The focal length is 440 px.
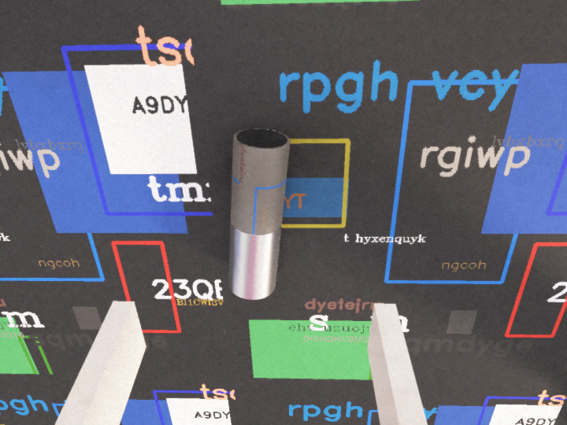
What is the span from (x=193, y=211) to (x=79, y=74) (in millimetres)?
69

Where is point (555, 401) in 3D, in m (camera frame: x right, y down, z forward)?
(0.152, 0.106, 0.247)

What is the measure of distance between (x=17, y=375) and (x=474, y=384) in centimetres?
25.7

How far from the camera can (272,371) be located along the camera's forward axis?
243 millimetres

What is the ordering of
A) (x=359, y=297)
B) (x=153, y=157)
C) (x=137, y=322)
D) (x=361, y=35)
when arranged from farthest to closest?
(x=359, y=297) → (x=153, y=157) → (x=361, y=35) → (x=137, y=322)

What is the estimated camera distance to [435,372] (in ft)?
0.784

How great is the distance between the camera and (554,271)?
201mm

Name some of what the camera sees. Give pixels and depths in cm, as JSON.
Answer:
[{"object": "battery", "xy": [257, 210], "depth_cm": 16.7}]

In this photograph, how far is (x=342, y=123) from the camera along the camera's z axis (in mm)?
170

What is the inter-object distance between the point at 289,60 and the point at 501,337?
0.173 m

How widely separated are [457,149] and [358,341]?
0.365ft

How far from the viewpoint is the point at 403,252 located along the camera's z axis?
19.9cm

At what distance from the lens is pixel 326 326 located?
0.224 metres

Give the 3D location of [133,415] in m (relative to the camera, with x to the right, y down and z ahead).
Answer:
(-0.091, 0.124, 0.269)

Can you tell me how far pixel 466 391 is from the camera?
246mm

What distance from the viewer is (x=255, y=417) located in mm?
265

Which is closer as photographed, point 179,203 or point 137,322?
point 137,322

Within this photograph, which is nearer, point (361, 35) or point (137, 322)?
point (137, 322)
